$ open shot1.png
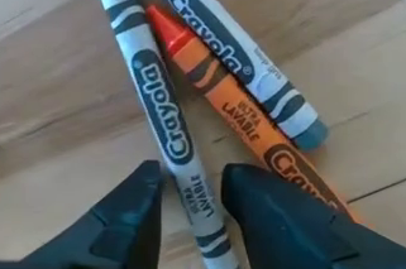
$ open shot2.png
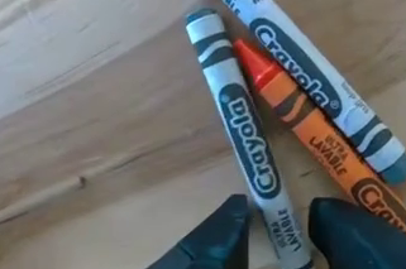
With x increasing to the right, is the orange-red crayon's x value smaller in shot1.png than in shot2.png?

yes

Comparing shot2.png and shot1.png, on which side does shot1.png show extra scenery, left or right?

right

